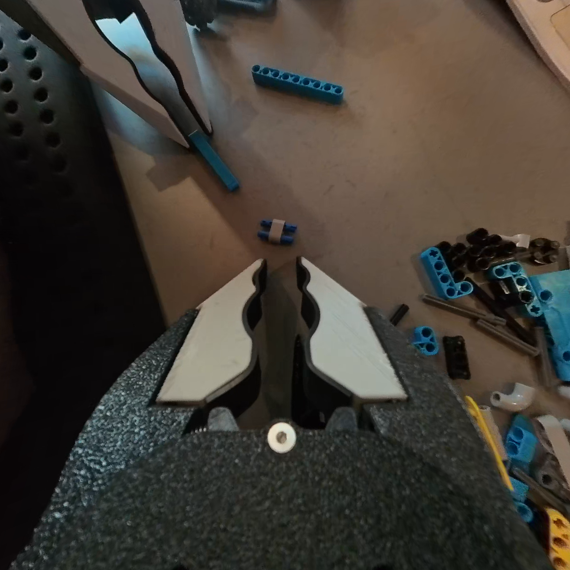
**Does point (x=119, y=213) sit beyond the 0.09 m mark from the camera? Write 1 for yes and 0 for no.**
1

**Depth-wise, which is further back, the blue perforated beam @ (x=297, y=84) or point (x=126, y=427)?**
The blue perforated beam @ (x=297, y=84) is more distant.

